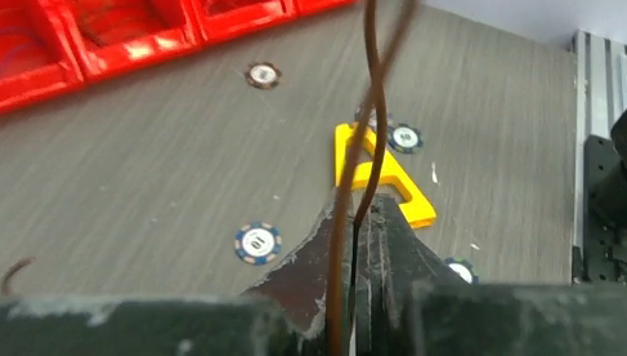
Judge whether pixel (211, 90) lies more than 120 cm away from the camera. no
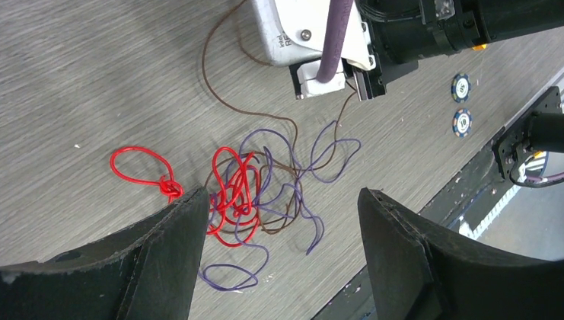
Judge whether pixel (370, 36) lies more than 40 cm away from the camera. no
